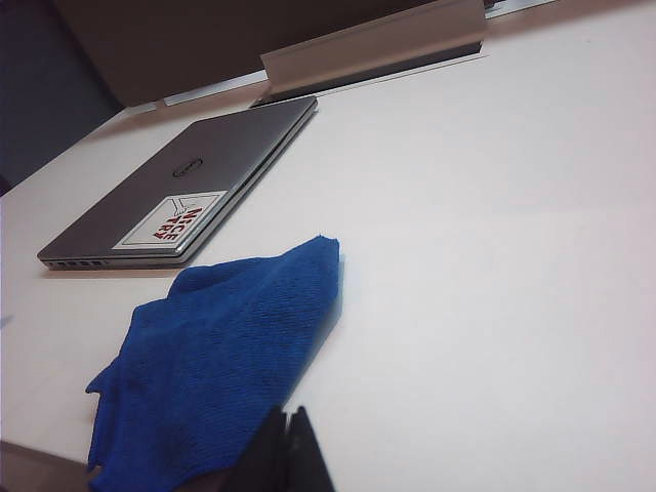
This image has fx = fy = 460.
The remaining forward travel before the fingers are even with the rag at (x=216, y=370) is 12.9 centimeters.
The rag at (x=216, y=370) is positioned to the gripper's left.
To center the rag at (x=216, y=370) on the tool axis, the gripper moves 6.2 centimeters left and 12.2 centimeters down.
